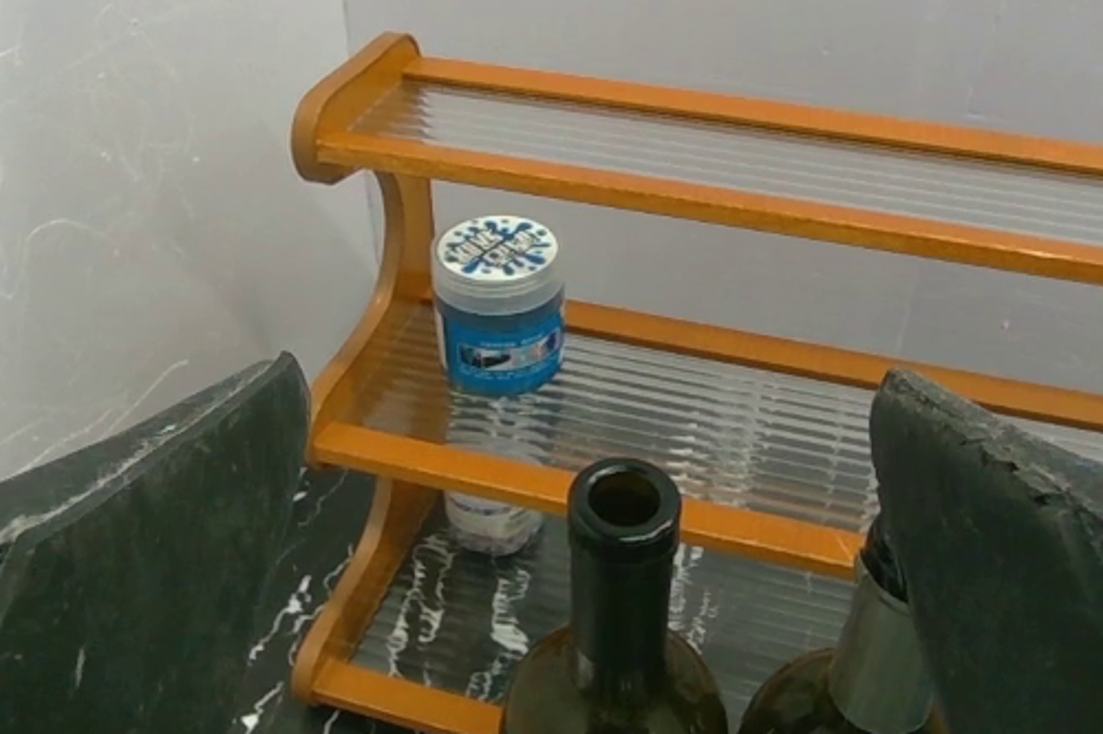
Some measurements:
Query: Before I pick it up, is the blue-labelled jar at (499, 252) wider than 8 cm?
Result: no
Query: Which is farther away in this picture, the blue-labelled jar at (499, 252) or the dark bottle at (616, 726)? Tell me briefly.
Result: The blue-labelled jar, by depth.
Query: how long is the blue-labelled jar at (499, 252) actually, not in the image
Answer in centimeters. Tell me briefly.
Result: Roughly 8.7 cm at its longest.
Query: What's the length of the vector from the dark bottle at (616, 726) to the blue-labelled jar at (499, 252)? Answer in centimeters. Tell me briefly.
Result: Around 23.7 cm, point to point.
